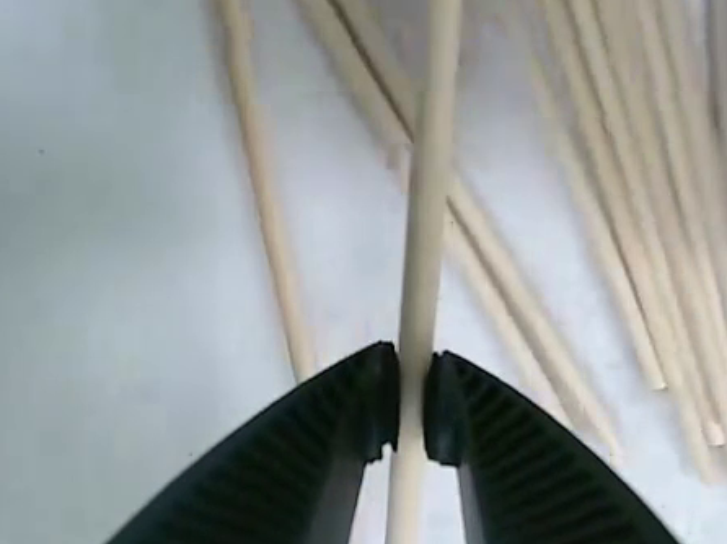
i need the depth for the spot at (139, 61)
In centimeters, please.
~17.4 centimeters

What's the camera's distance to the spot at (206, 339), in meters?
~0.187 meters

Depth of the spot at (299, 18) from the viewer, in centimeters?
~17.5 centimeters

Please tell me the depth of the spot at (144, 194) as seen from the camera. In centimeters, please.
~17.9 centimeters

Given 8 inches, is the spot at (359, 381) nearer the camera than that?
yes

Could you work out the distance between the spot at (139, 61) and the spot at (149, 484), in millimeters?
~103 millimeters

